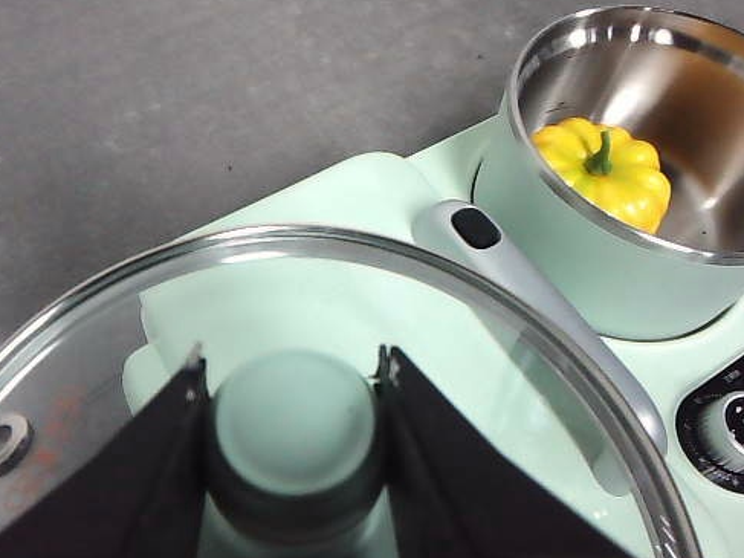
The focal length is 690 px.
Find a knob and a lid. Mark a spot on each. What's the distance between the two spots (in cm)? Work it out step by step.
Knob: pixel (735, 422), depth ≈ 31.8 cm
Lid: pixel (246, 294), depth ≈ 18.9 cm
Offset in the image plane ≈ 22.7 cm
Depth offset = 31.8 − 18.9 = 12.9 cm
Straight-line distance = √(offset in the image plane² + depth offset²) = √(22.7² + 12.9²) = 26.1 cm
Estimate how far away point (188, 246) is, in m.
0.190
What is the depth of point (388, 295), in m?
0.191
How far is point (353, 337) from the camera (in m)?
0.190
